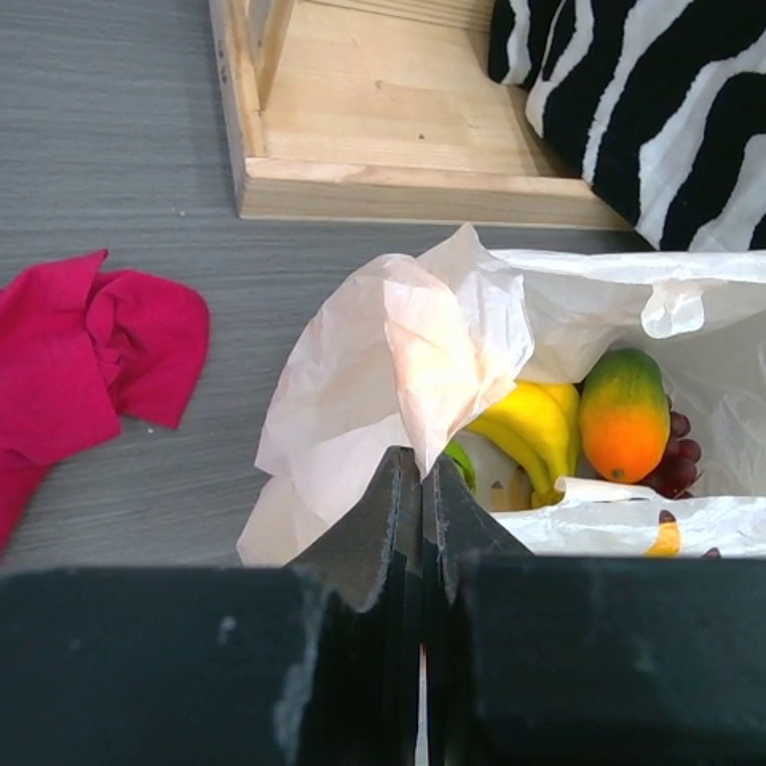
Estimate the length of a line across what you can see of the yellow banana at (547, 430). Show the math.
True size ≈ 6.3 cm
Opposite edges: (514, 460), (579, 403)
Size in the image = √((579 - 514)² + (460 - 403)²) = 86 px
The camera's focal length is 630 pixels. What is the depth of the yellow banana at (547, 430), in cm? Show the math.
Depth = focal length · true size / size in the image = 630 · 6.3 / 86 = 46.2 cm
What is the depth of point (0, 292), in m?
0.379
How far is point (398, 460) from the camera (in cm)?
13.8
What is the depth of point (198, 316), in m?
0.414
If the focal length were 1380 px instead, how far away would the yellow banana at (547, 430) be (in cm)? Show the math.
Depth = focal length · true size / size in the image = 1380 · 6.3 / 86 = 101.1 cm
